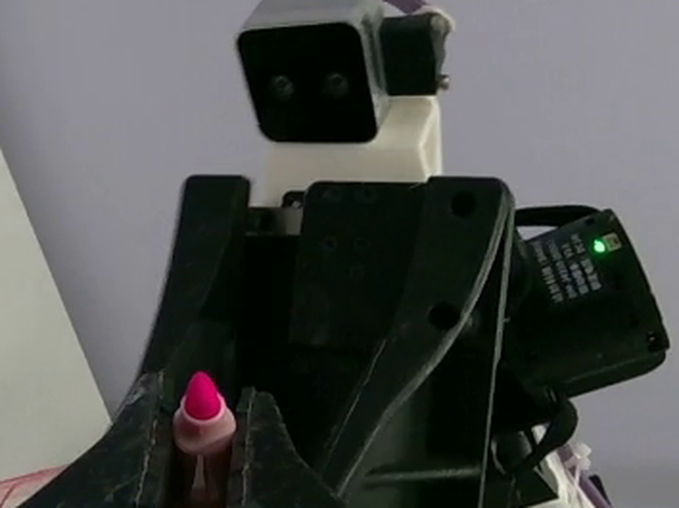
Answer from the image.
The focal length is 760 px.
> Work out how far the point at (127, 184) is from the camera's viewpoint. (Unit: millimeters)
826 millimeters
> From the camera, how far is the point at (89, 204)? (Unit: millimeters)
831 millimeters
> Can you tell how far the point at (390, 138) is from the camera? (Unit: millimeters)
237 millimeters
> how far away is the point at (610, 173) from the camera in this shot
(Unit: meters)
0.775 meters
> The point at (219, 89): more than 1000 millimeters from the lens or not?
no
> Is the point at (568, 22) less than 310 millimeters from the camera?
no
